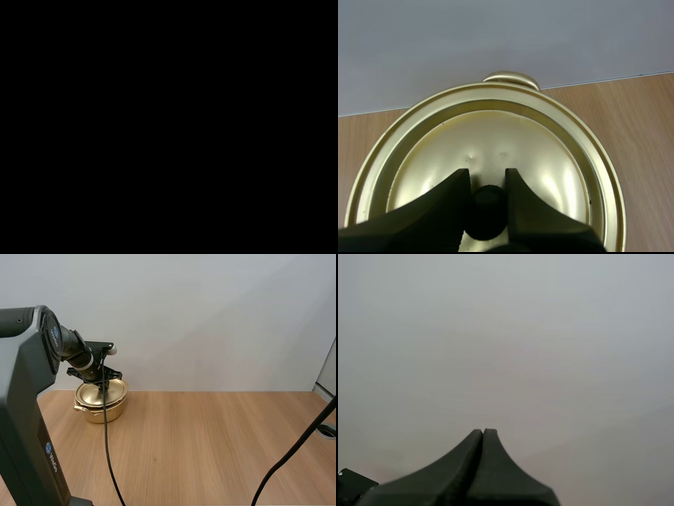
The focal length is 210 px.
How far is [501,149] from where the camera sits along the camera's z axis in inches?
5.70

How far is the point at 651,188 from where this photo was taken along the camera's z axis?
0.212 meters

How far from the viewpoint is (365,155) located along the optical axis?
228 millimetres

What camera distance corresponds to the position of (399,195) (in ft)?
0.452

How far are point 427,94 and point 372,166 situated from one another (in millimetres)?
108

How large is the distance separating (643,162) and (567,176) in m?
0.135

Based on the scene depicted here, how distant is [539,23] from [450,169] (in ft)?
0.406

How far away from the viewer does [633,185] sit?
213 millimetres

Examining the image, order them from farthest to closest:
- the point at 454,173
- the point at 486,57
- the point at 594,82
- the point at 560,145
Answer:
the point at 594,82 > the point at 486,57 > the point at 560,145 > the point at 454,173

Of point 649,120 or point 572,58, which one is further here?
point 649,120

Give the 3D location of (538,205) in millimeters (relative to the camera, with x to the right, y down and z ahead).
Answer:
(11, 29, 75)

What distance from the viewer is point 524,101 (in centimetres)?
14.5

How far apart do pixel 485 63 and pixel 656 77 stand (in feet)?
0.716

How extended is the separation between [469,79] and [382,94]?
0.303 feet

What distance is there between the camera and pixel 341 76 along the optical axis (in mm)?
174

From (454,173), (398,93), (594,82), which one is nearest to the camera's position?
(454,173)

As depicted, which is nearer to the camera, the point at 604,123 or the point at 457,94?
the point at 457,94

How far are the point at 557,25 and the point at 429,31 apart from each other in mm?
95

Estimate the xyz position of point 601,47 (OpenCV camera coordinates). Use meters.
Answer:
(0.085, -0.073, 0.189)

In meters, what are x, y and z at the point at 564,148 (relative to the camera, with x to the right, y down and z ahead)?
(0.038, 0.016, 0.143)

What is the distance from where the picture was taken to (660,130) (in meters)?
0.232

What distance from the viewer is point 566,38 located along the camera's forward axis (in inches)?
6.69

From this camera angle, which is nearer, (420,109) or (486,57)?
(420,109)
